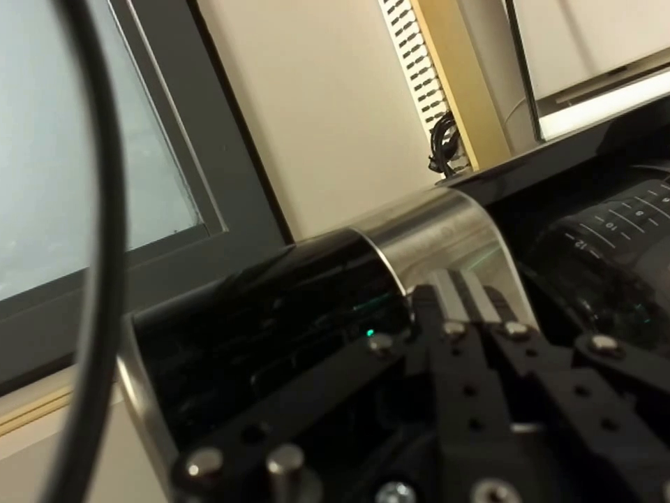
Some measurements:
- closest to lens, the surface at (426, 476) or the surface at (336, 361): The surface at (426, 476)
- closer: the surface at (264, 296) or the surface at (272, 140): The surface at (264, 296)
- the surface at (213, 54) z-depth: 574 mm
- true distance the surface at (272, 140) to the surface at (450, 73): 214 mm
- distance camera to the surface at (314, 117): 610 mm
- the surface at (450, 73) depth (from camera): 540 mm
- est. distance the surface at (264, 296) to the surface at (336, 361): 64 mm
